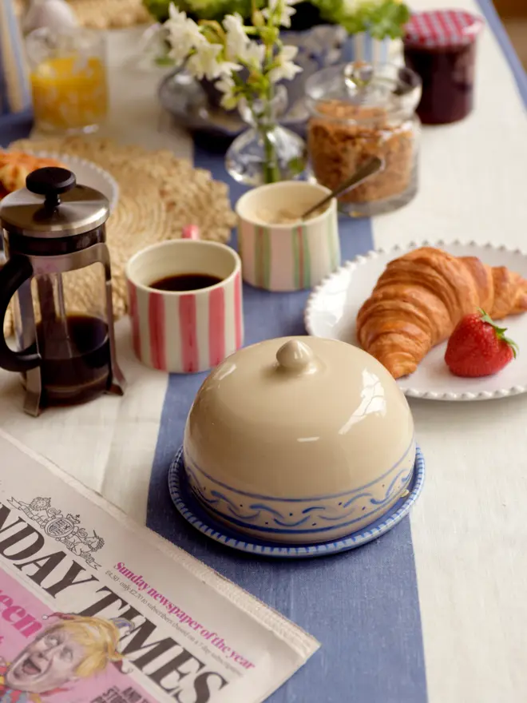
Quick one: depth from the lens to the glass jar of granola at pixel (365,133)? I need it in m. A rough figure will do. 1.24m
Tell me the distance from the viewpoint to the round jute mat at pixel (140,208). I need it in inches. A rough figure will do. 50in
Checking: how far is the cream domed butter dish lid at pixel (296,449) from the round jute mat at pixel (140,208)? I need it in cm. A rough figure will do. 43cm
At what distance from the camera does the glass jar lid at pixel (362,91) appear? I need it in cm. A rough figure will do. 129cm
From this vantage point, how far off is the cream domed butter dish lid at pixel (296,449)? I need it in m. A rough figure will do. 0.90m
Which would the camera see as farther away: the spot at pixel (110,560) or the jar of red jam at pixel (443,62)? the jar of red jam at pixel (443,62)
